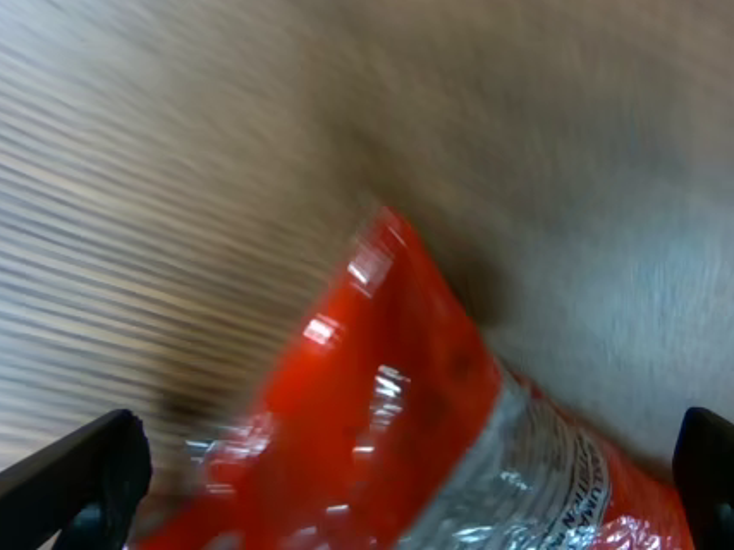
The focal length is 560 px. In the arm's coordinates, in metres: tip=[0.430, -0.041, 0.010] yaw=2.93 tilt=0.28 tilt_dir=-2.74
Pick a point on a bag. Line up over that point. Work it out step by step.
Bag: at (401, 447)
Spot straight below the gripper: (399, 419)
Error right in the image ≈ 0.000 m
Error up in the image ≈ -0.006 m
Image right, in the arm's axes = (cos(yaw), sin(yaw)) = (cos(2.93), sin(2.93)) = (-0.978, 0.210)
Image up, in the arm's axes = (-sin(yaw), cos(yaw)) = (-0.210, -0.978)
Move = error right * image right + error up * image up = 0.000 * (-0.978, 0.210) + (-0.006) * (-0.210, -0.978) = (0.001, 0.006) m
New position = tip + move = (0.430, -0.041) + (0.001, 0.006) = (0.431, -0.035) m
Distance to move = sqrt(0.001^2 + 0.006^2) = 0.006 m
Already lined up (within 0.02 m)? 0.006 < 0.02, so yes
